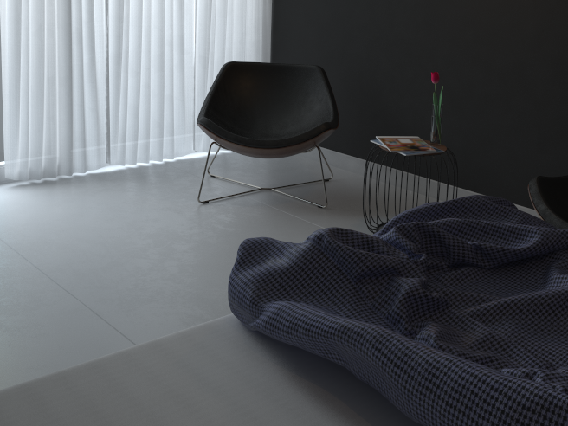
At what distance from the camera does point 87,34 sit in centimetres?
438

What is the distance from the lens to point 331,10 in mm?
4710

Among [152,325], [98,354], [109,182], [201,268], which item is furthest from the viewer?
[109,182]

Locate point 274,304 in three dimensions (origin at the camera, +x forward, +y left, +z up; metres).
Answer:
(1.67, 0.02, -0.19)

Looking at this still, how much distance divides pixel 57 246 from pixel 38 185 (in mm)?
993

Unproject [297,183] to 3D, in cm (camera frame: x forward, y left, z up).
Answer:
(456, -8, 18)

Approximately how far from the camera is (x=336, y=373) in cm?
164

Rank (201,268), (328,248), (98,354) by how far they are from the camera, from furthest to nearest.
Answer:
(201,268), (98,354), (328,248)

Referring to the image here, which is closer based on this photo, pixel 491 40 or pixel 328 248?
pixel 328 248

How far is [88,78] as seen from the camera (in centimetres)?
446

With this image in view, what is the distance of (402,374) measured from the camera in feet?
4.42

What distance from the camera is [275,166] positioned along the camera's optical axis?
4905 mm

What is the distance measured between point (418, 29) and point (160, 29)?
1.59m

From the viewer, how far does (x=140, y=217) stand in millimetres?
3894

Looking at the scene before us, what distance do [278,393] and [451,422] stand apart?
0.40m

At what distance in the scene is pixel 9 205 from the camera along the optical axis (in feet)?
13.2

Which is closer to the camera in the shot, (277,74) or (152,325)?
(152,325)

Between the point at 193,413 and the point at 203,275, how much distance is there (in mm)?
1740

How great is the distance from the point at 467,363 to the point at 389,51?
3.33 m

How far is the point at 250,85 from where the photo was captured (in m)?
4.53

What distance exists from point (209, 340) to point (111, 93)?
3126 mm

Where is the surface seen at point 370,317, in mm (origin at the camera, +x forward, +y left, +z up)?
(1639, -181, -215)

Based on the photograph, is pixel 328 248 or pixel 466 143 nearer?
pixel 328 248
